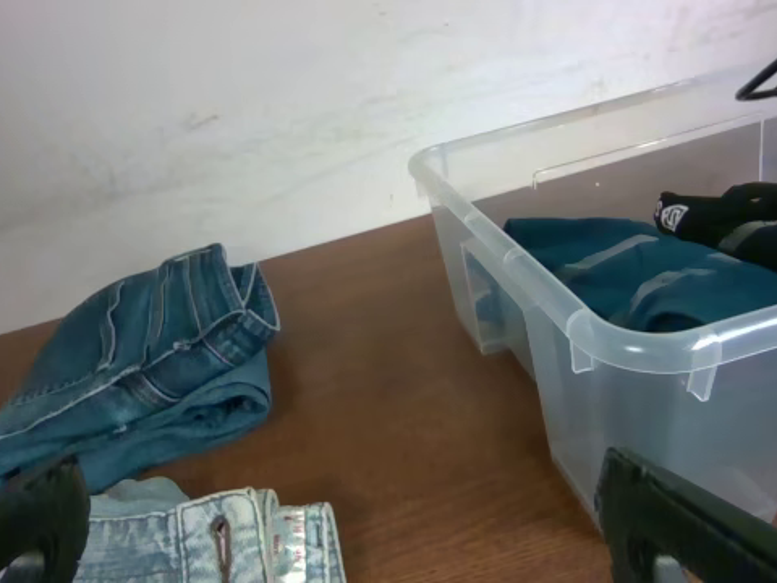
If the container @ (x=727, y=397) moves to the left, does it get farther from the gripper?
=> nope
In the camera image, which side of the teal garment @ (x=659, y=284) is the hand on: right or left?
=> left
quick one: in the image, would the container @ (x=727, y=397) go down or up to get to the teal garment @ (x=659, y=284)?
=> up
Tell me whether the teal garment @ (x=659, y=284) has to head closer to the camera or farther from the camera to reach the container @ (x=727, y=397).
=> closer
